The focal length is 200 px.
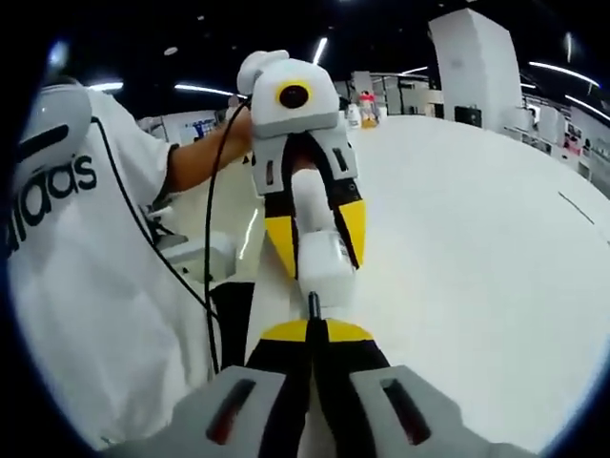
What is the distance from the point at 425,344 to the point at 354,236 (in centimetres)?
9.8

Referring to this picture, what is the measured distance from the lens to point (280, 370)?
0.202 ft

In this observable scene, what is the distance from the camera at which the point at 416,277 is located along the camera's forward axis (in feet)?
0.481

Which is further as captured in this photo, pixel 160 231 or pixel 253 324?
pixel 160 231

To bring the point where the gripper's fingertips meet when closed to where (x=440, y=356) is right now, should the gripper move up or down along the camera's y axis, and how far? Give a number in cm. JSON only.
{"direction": "down", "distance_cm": 2.1}

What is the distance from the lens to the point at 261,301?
158 mm

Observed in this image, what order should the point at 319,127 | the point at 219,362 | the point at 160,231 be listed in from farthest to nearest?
the point at 160,231, the point at 219,362, the point at 319,127

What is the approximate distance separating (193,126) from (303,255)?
23.284 feet

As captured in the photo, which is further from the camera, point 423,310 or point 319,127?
point 319,127

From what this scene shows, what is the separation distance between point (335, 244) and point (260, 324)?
84 mm

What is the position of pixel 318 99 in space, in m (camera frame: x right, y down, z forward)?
(0.002, -0.090, 0.115)

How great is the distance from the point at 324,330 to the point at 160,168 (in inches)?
14.26

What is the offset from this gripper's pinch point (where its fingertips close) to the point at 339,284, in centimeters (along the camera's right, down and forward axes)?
(0.5, -1.9, 0.8)

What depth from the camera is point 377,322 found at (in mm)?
123

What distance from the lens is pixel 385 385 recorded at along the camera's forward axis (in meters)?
0.052

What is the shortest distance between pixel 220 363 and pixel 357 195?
28.5 cm

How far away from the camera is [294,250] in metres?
0.155

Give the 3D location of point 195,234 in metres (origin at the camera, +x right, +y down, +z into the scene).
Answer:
(-1.155, 0.012, 1.687)

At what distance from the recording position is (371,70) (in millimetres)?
4688

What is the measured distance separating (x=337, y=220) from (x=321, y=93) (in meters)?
0.100

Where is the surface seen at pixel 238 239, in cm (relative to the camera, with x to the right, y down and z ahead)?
(-70.4, 5.4, 173.6)

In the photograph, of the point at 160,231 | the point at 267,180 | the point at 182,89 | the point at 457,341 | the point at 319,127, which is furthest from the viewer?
the point at 182,89

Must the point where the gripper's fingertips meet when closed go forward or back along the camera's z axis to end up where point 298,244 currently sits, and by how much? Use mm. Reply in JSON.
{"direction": "forward", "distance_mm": 31}

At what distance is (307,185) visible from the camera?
0.349 m

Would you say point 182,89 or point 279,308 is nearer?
point 279,308

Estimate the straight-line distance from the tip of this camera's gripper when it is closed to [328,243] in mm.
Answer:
53

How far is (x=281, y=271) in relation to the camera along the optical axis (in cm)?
18.3
